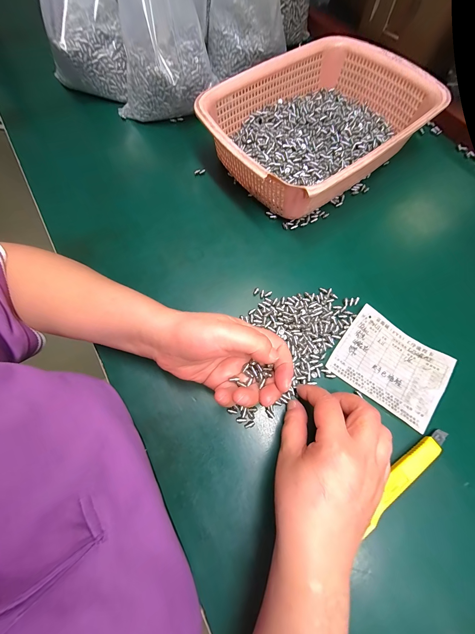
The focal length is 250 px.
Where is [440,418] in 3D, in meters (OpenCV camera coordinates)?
(0.205, 0.102, 0.249)

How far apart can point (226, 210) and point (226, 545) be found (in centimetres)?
37.5

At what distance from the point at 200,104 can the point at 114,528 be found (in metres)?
0.434

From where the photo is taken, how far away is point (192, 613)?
0.618ft

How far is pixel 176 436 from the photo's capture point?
0.240 metres

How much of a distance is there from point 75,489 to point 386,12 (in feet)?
2.569

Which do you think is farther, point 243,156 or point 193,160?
point 193,160

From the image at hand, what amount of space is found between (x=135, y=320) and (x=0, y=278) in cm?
13.7

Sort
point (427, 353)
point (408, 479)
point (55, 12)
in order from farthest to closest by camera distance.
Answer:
point (55, 12), point (427, 353), point (408, 479)

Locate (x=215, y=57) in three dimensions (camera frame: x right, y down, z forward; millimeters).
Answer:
(-36, -421, 399)

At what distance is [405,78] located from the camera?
342 mm

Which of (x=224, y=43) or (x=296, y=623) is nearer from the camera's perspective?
(x=296, y=623)

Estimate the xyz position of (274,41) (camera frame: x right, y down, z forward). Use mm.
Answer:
(56, -418, 374)

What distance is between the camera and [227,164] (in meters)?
0.346

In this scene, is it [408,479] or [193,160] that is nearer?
[408,479]

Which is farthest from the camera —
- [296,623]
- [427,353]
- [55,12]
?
[55,12]

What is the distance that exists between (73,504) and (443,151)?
0.633 metres

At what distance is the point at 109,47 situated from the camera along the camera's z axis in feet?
1.187

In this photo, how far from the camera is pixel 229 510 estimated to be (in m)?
0.220

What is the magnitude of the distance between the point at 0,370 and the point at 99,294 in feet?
0.295

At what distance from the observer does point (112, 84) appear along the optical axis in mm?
392

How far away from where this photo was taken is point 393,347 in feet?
0.903

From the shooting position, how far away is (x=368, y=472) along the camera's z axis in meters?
0.177
